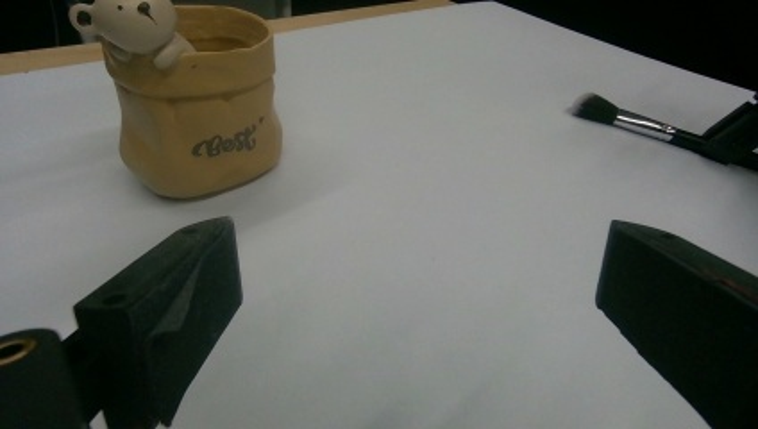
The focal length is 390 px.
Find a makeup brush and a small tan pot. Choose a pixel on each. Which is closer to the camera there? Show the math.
Makeup brush: pixel (592, 108), depth ≈ 33.8 cm
Small tan pot: pixel (201, 127), depth ≈ 18.3 cm
Compare the depths: 18.3 < 33.8
Answer: small tan pot
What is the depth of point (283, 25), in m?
0.469
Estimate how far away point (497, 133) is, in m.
0.306
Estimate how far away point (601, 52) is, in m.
0.488
